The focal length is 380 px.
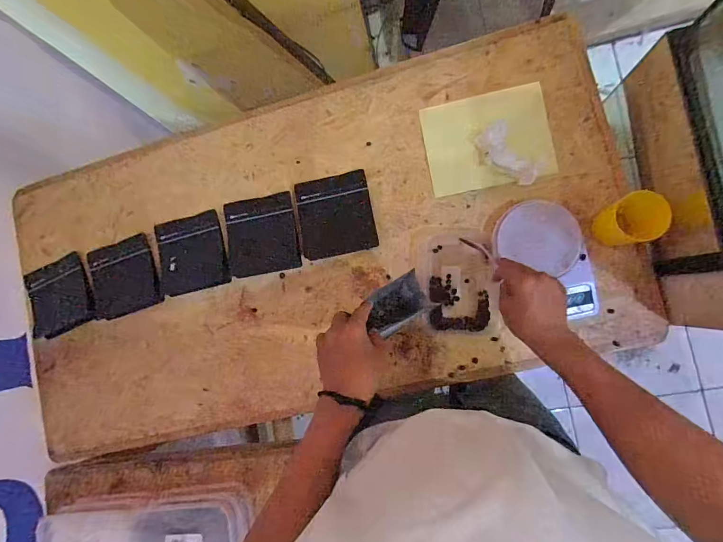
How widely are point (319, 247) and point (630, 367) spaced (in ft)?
3.858

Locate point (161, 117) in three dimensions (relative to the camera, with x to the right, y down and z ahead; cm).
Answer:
(-68.0, -52.1, 129.1)

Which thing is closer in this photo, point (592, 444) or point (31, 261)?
point (592, 444)

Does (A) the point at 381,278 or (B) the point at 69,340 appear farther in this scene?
(B) the point at 69,340

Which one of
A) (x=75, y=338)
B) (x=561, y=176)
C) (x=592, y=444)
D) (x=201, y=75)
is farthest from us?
(x=201, y=75)

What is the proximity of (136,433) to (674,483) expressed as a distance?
2.707 ft

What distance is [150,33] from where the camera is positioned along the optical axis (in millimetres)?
1086

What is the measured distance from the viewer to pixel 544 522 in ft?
0.793

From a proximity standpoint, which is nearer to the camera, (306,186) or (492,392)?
(492,392)

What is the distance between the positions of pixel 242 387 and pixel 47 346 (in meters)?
0.425

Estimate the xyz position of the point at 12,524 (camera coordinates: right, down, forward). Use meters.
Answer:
(-0.632, 0.460, 0.688)

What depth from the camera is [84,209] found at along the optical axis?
0.786 m

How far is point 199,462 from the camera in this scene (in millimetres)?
705

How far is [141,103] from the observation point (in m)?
1.212

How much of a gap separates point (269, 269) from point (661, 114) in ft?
2.326

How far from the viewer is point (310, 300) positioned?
2.266 ft

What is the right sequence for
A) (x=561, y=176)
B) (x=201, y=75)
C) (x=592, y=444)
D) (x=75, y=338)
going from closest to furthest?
(x=592, y=444) < (x=561, y=176) < (x=75, y=338) < (x=201, y=75)

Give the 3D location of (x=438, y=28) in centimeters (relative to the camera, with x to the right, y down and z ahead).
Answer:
(24.7, -77.7, 121.3)

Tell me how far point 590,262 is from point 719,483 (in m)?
0.348

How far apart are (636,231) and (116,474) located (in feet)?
3.288

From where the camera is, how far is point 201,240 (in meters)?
0.733

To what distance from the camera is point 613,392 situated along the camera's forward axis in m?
0.402

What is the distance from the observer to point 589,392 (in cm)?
41.7
